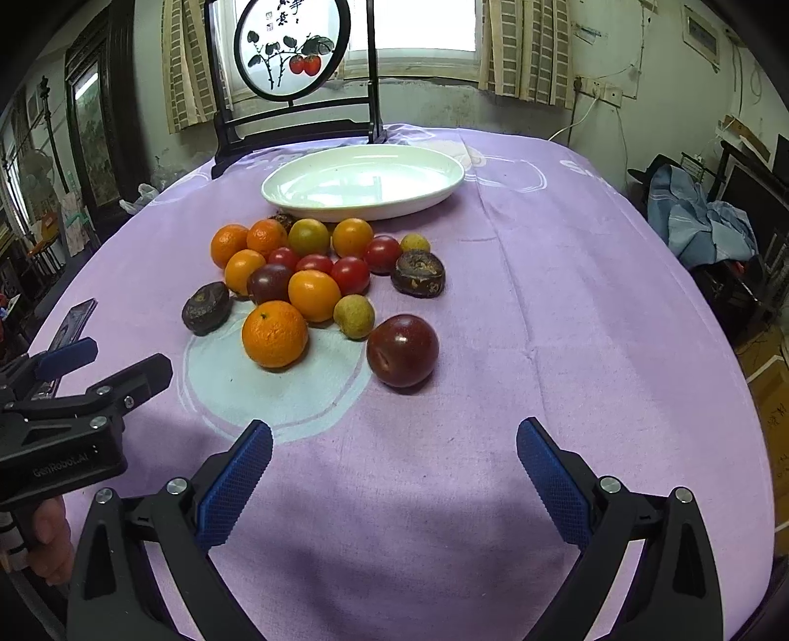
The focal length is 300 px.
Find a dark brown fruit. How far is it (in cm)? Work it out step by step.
Location: (404, 345)
Endpoints: (373, 372), (433, 329)
Apparent size = sqrt((433 - 373)^2 + (372 - 329)^2) = 74 px
Actual size: about 4.1 cm
Distance from the camera = focal length * actual size / apparent size = 300 * 4.1 / 74 = 16.6 cm
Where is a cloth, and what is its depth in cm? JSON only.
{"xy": [395, 517], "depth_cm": 12.9}
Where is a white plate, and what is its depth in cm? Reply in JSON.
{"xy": [360, 181], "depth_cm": 38.0}
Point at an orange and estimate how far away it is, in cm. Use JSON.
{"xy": [275, 337], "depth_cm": 17.2}
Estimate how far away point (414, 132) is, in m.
0.550
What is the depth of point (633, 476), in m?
0.125
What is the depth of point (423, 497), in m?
0.135
